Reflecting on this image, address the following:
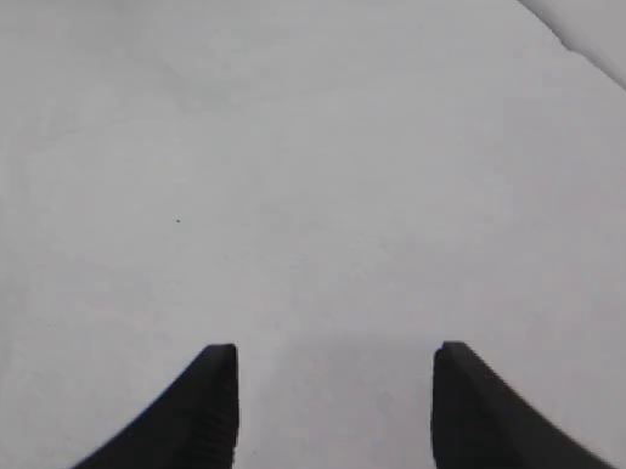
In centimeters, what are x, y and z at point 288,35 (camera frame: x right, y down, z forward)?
(-1.6, -12.8, 37.7)

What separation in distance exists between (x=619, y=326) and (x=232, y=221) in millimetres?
173

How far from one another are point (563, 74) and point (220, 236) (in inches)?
9.78

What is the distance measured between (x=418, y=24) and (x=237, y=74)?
137 mm

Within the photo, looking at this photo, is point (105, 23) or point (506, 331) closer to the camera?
point (506, 331)

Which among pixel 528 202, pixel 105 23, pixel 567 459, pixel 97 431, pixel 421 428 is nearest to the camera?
pixel 567 459

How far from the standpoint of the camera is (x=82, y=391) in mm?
216

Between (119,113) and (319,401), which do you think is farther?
(119,113)

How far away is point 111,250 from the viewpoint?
0.843ft

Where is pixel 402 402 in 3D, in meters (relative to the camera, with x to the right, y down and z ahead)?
(0.033, 0.062, 0.221)

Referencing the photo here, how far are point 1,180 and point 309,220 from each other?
14.2cm

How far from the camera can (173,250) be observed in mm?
259

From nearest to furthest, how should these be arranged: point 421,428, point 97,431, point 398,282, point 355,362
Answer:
1. point 421,428
2. point 97,431
3. point 355,362
4. point 398,282

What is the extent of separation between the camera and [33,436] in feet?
0.674

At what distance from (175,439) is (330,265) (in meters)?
0.180

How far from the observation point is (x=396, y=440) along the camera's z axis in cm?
21.2

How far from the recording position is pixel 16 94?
32.0 cm

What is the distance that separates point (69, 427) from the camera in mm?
208

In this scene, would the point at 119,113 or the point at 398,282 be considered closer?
the point at 398,282

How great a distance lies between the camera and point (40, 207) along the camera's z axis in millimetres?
270

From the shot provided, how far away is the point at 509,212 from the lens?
0.289 meters

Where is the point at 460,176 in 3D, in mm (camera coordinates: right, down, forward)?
(76, -30, 302)

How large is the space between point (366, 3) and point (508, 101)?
13.2 cm
